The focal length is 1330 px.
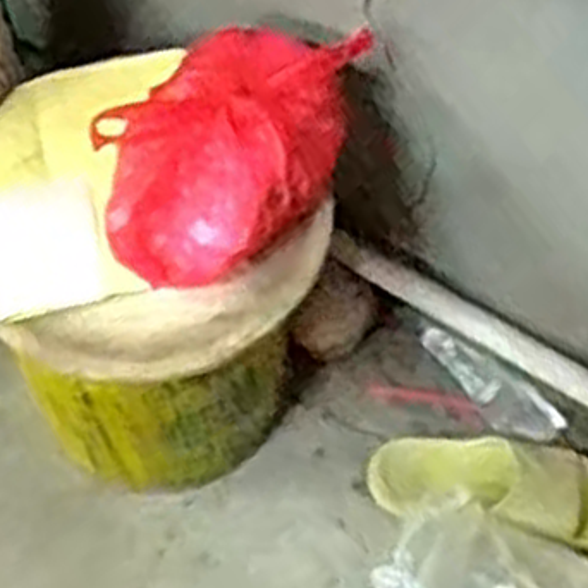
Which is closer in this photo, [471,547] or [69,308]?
[69,308]

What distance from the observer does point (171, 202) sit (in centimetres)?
101.0

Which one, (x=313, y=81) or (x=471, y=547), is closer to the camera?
(x=313, y=81)

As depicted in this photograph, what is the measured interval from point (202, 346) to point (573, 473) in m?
0.441

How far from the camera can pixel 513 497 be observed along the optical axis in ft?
4.135

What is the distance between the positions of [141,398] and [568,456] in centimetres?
41.5

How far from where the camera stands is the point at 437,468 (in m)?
1.291

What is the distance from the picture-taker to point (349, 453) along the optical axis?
1.341 m

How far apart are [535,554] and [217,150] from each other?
1.583ft

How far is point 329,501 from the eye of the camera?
52.04 inches

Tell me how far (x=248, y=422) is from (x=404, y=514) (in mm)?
173

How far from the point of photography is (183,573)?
1.305 m

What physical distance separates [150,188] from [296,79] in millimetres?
148

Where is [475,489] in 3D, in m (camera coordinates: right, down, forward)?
(0.166, 0.177, 1.262)

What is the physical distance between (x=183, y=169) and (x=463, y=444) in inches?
17.12

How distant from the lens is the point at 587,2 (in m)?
0.981

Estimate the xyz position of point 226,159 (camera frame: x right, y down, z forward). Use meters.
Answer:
(-0.053, -0.104, 1.025)

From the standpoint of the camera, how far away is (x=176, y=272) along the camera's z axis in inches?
40.75

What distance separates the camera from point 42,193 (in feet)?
3.471

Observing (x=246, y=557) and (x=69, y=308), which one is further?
(x=246, y=557)

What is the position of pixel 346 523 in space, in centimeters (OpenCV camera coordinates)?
(4.9, 21.7, 131.2)
